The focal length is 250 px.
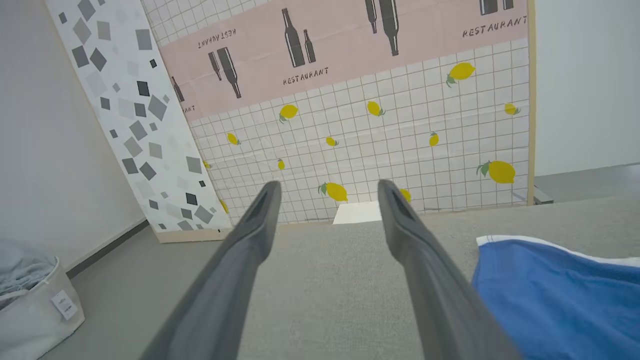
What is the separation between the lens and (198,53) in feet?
2.98

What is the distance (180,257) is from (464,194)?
1351 mm

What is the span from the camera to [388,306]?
0.905 feet

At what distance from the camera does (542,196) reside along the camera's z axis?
81.4 cm

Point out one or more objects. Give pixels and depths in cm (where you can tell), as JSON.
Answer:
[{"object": "pale fabric bin", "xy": [34, 310]}, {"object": "shorts", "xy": [559, 295], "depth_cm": 20.8}]

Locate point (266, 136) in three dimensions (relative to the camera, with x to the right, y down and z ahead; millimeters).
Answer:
(-206, -136, 978)

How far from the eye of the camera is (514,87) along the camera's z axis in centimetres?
71.7

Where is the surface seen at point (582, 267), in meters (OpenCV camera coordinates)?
(0.268, 0.100, 0.229)

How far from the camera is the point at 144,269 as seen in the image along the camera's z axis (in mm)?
1223

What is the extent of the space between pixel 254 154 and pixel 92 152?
3.987 feet

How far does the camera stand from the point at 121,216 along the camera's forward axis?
160.4 centimetres

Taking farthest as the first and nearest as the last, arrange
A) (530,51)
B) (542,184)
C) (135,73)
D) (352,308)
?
(135,73), (542,184), (530,51), (352,308)

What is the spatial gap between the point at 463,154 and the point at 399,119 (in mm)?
249

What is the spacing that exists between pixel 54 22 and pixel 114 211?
1099mm

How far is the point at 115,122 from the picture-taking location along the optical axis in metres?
1.14

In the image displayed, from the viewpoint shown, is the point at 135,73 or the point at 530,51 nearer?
the point at 530,51

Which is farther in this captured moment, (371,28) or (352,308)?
(371,28)

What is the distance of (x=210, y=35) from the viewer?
873 mm
